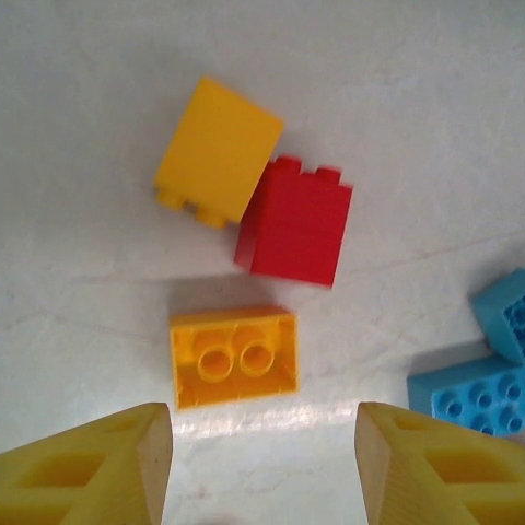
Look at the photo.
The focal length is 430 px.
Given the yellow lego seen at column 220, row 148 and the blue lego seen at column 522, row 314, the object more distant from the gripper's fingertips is the blue lego.
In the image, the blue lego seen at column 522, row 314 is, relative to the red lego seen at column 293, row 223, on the right.
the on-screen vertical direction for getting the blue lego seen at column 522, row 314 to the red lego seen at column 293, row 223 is up
